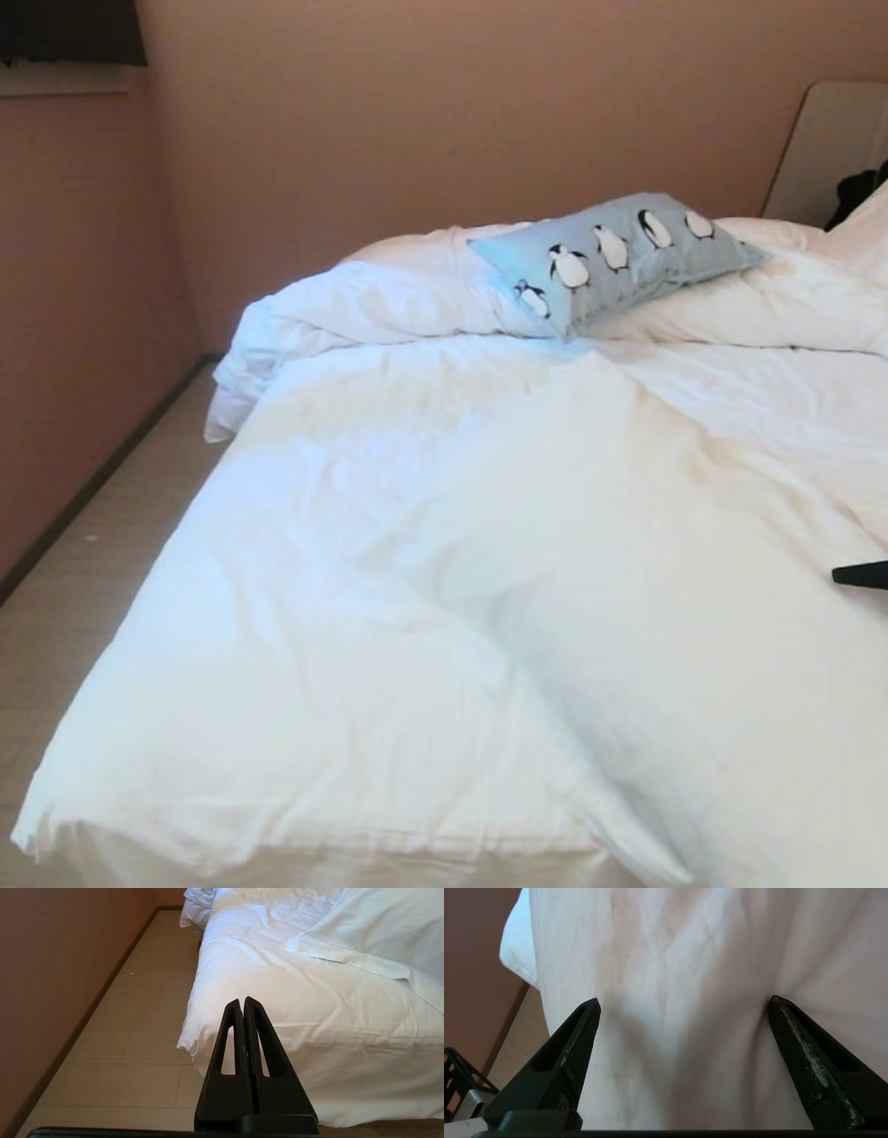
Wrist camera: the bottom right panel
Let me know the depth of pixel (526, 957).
19.8 inches.
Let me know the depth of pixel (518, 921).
21.2 inches.
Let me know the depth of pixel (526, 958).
19.8 inches.
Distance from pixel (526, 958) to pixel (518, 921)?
Estimated: 4.5 inches.
